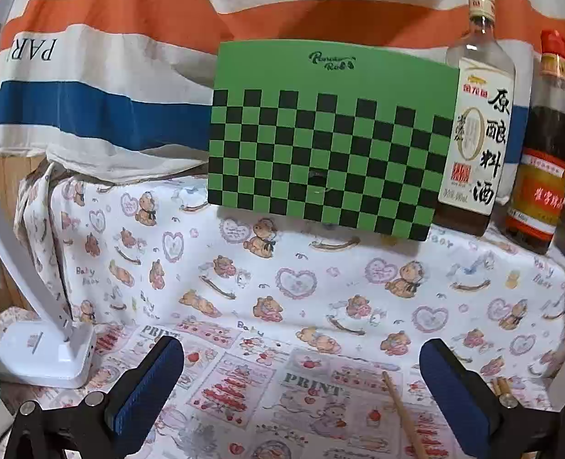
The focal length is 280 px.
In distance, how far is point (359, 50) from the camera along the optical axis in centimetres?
15.6

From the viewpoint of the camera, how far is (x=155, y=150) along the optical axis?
0.962 feet

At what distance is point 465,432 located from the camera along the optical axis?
5.4 centimetres

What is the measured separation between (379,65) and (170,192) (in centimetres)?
21.5

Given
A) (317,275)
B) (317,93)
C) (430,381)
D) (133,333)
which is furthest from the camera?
(133,333)

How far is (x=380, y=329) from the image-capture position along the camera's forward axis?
0.246 meters

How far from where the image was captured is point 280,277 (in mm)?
252

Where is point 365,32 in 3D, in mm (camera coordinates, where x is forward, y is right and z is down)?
(253, 89, -228)

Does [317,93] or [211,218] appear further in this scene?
[211,218]

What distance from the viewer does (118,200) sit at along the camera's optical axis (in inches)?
11.04

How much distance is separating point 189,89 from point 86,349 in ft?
0.935

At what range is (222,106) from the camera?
7.65 inches

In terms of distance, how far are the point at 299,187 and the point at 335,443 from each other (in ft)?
0.650

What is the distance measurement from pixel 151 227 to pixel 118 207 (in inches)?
2.15

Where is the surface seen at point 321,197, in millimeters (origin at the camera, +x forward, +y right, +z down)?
(200, 28, -23)

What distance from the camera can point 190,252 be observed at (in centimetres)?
26.6

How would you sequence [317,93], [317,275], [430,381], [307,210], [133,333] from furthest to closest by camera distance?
[133,333], [317,275], [307,210], [317,93], [430,381]

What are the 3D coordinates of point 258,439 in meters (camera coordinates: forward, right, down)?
(0.166, -0.021, 0.155)

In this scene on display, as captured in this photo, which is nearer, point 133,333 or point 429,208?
point 429,208

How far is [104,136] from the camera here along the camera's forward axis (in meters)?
0.261

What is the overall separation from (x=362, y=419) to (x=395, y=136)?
222 mm

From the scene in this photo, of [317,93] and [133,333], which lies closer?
[317,93]

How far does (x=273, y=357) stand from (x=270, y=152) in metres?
0.190
